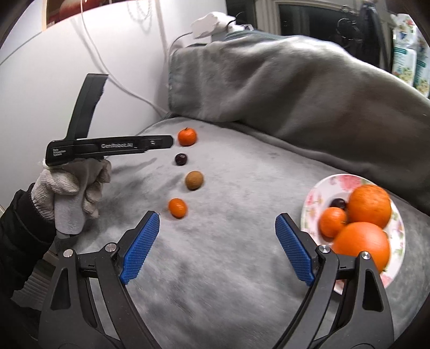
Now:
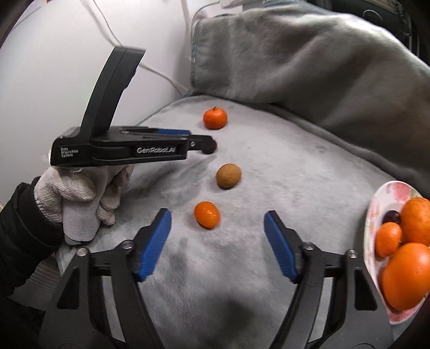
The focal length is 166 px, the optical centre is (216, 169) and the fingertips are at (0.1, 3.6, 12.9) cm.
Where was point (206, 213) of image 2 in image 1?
[176, 206]
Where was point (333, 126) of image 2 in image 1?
[286, 136]
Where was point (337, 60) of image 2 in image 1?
[281, 80]
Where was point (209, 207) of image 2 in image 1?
[178, 201]
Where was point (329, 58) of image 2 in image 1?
[275, 79]
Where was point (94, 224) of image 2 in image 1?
[80, 216]
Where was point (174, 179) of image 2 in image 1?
[154, 185]
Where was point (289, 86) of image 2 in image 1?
[245, 106]
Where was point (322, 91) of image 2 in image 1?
[273, 107]
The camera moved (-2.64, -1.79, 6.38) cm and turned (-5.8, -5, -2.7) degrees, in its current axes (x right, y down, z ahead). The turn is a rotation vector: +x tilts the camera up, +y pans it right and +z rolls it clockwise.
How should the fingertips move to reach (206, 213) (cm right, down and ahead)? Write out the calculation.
In image 1: (176, 206)
Lens distortion: small
Without the rotation = (176, 206) rotated by (5.8, 5, 2.7) degrees = (190, 187)
Parallax in y = 187 - 213 = -26 px
Pixels from centre = 187 - 169 = 18 px
Depth = (focal length * move down - pixels from centre * move ahead) / parallax = (166 * (-1.79) - 18 * 6.38) / (-26) = (-297.14 - 114.84) / (-26) = -411.98 / (-26) = 15.8 cm
Right of the camera ~ -1.0 cm
Down from the camera ~ 4.4 cm
From the fingertips = (right, down, depth) - fingertips = (-1.0, 4.4, 15.8) - (0.1, 3.6, 12.9) = (-1.1, 0.8, 2.9) cm
Would the fingertips close on that exact spot? no
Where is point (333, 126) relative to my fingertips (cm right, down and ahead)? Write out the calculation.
In image 1: (286, 136)
Lens distortion: too large to triangulate
Depth ~ 21.8 cm
Right of the camera ~ 19.4 cm
Down from the camera ~ -7.1 cm
From the fingertips = (right, down, depth) - fingertips = (19.4, -7.1, 21.8) - (0.1, 3.6, 12.9) = (19.3, -10.7, 8.9) cm
Would the fingertips close on that exact spot? no
